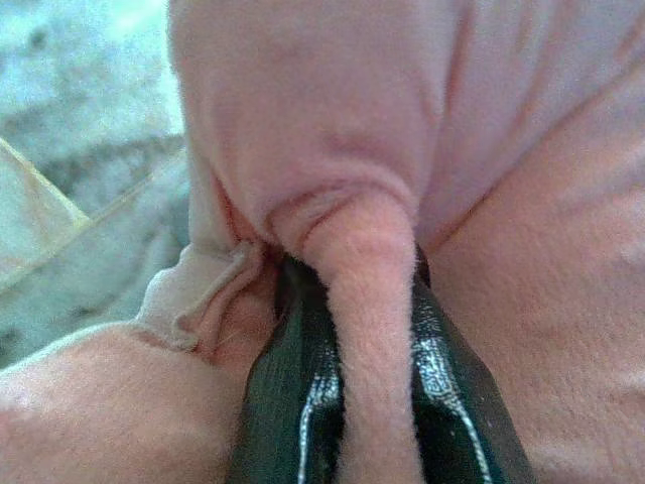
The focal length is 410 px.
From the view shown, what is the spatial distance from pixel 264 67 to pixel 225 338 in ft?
0.19

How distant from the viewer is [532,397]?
0.08m

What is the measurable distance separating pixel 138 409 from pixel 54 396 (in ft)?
0.04

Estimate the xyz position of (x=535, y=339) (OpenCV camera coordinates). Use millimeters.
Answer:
(44, 20, 86)

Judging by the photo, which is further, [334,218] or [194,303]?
[194,303]

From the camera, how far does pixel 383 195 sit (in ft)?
0.22

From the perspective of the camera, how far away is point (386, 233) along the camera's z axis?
6.3cm

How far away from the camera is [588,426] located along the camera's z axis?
7.3 cm

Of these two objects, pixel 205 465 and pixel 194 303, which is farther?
pixel 194 303

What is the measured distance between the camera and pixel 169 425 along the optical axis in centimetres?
7.2

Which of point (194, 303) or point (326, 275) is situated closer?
point (326, 275)

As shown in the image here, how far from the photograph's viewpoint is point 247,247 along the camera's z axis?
0.10 metres

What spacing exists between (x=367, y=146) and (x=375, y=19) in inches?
0.76

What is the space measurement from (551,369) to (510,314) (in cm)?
1.4

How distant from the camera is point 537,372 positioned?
8.2 centimetres

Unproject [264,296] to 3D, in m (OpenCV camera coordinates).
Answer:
(-0.014, 0.012, 0.094)

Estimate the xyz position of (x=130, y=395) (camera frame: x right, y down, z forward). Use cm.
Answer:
(-3.6, 2.8, 7.6)

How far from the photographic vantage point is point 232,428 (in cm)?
7.3

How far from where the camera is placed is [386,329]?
0.06 metres

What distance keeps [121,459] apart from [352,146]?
6.4 centimetres

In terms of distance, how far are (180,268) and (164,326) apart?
0.064 feet
